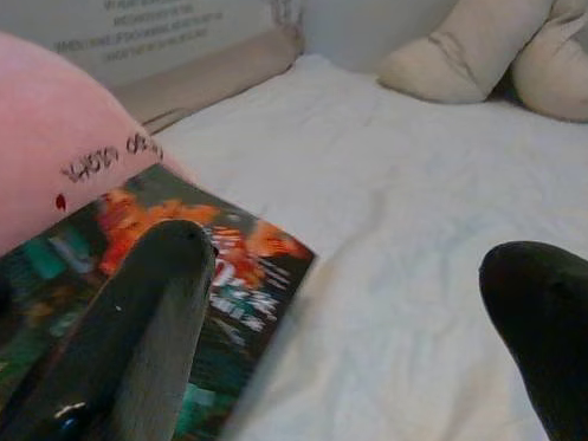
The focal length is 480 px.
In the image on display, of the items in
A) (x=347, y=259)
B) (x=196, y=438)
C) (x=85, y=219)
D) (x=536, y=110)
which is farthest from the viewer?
(x=536, y=110)

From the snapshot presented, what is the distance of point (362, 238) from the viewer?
1.551 feet

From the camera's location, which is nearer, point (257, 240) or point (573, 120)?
point (257, 240)

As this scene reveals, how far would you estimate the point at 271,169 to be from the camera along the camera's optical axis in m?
0.596

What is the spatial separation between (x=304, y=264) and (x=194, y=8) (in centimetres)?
61.1

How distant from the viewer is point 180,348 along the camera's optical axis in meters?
0.083

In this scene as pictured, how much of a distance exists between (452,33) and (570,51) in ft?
0.744

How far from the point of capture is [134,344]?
0.063m

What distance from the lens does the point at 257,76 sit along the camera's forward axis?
93.1 cm

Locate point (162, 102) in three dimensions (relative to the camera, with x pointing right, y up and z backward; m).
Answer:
(-0.191, 0.172, -0.709)

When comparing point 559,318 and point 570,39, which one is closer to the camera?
point 559,318

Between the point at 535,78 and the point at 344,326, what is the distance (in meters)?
0.805

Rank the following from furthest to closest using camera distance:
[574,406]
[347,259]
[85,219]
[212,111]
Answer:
[212,111] → [347,259] → [85,219] → [574,406]

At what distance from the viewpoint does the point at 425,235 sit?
490 mm

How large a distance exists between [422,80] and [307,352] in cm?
75.6

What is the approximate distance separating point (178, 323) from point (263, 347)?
21.2cm

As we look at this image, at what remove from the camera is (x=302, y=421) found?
11.23 inches

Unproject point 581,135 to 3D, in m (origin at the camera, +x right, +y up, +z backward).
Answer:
(0.516, 0.153, -0.839)

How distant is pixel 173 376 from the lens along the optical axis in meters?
0.079

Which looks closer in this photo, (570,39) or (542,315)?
(542,315)

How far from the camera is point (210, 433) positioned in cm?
24.5

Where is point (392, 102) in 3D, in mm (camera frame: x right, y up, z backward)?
(186, 223, -902)

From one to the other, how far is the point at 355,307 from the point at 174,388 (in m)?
0.308
